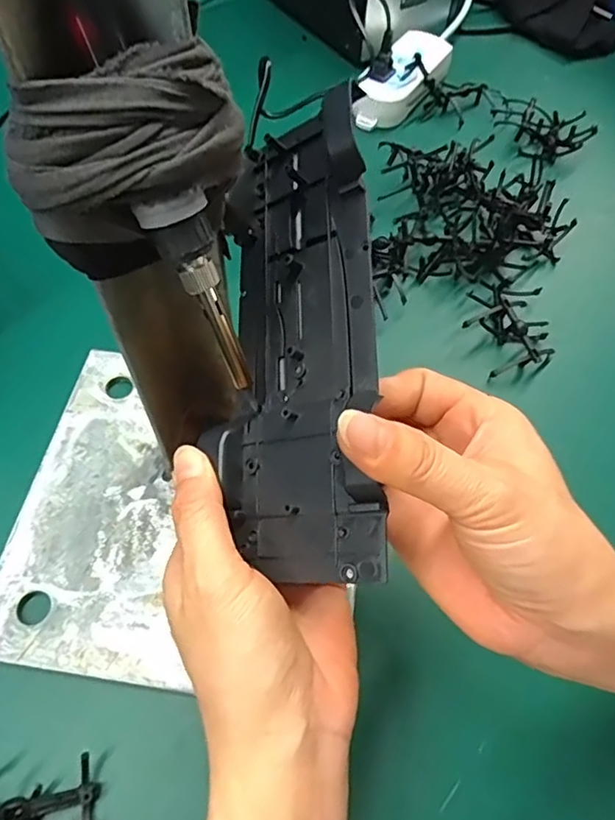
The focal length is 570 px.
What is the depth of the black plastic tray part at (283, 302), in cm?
22.3
